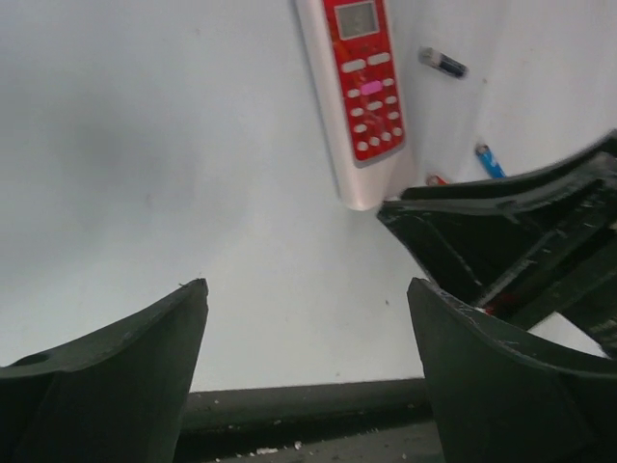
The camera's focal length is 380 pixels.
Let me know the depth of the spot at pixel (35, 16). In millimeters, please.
roughly 135 mm
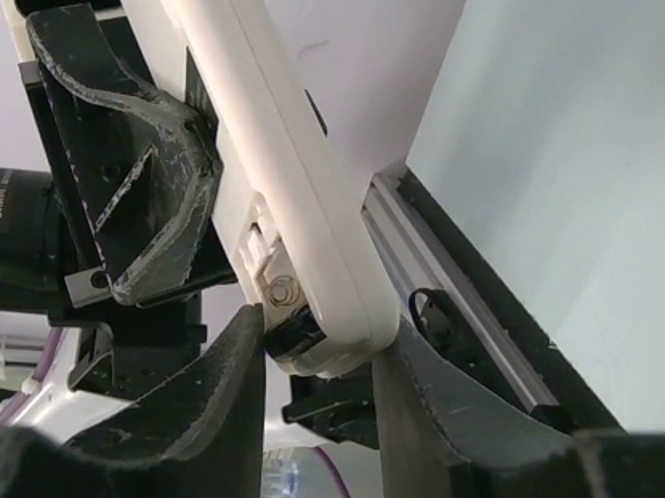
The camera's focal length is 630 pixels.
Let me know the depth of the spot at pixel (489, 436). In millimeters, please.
roughly 74 mm
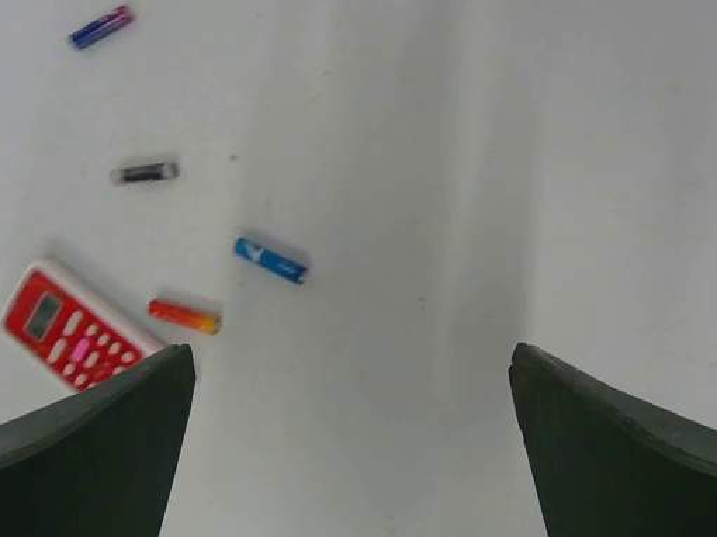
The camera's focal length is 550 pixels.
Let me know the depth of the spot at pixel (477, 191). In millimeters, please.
roughly 277 mm
